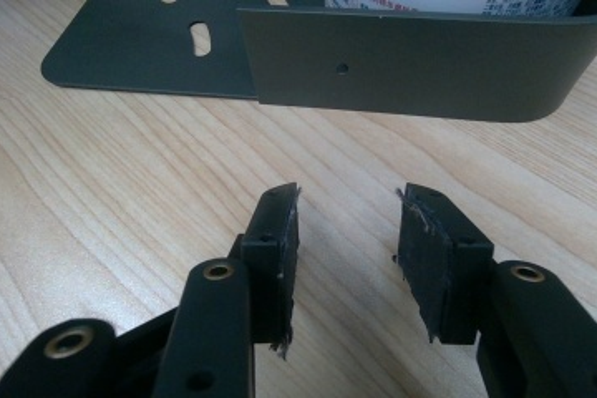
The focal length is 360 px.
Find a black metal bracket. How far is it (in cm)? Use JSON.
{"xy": [428, 63], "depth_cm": 11.6}
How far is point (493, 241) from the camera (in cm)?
11.1
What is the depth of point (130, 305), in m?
0.11
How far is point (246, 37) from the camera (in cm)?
11.6
